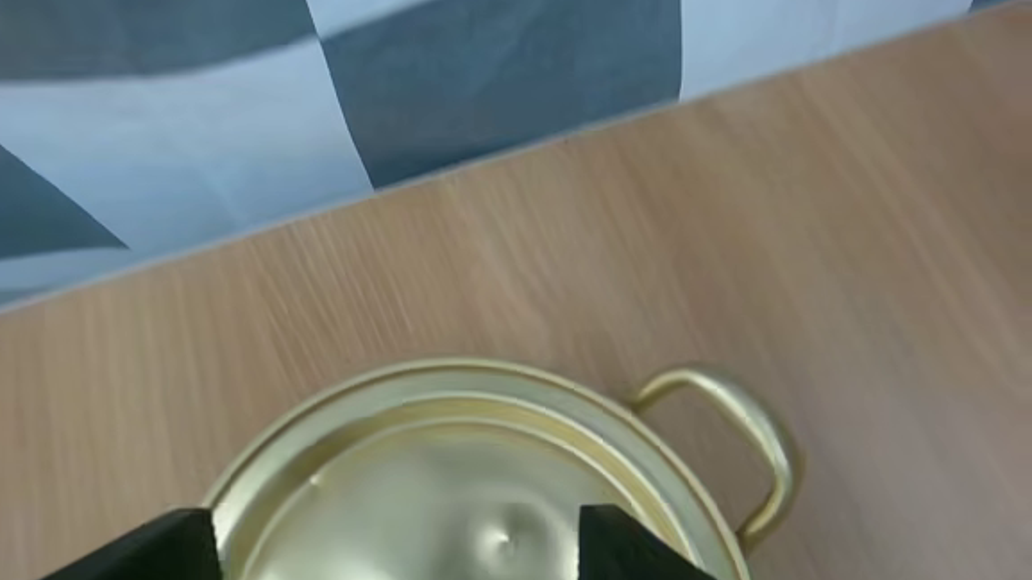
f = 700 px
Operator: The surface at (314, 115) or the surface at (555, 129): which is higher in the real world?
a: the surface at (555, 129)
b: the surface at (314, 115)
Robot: b
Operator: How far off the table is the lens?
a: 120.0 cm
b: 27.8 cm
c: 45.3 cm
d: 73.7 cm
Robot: b
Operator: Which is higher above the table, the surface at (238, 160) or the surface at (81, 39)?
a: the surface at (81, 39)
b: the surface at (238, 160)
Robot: a
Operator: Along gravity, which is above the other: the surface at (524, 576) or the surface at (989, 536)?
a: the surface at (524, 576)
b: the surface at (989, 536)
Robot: a
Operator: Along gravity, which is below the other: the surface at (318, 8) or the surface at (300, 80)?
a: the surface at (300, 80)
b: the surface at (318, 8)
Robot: a
